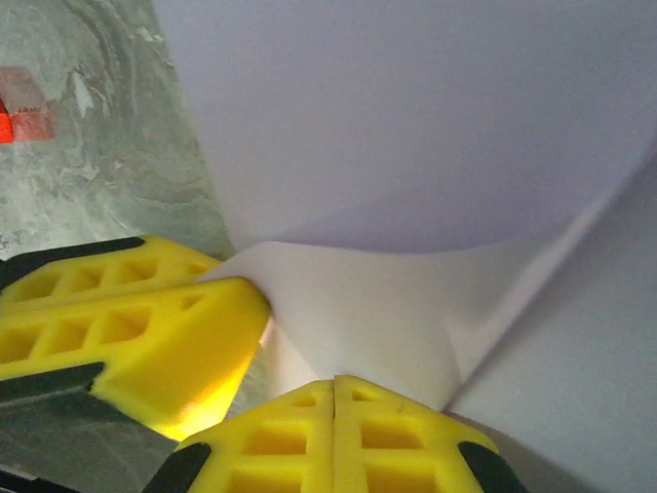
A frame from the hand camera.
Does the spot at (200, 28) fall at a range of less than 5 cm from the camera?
No.

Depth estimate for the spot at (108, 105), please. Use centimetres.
The camera sees the spot at (108, 105) at a depth of 15 cm.

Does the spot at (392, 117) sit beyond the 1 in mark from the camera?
Yes.

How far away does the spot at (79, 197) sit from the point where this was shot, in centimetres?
The spot at (79, 197) appears at a camera distance of 23 cm.

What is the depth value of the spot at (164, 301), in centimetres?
The spot at (164, 301) appears at a camera distance of 9 cm.

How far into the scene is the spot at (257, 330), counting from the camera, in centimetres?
The spot at (257, 330) appears at a camera distance of 10 cm.

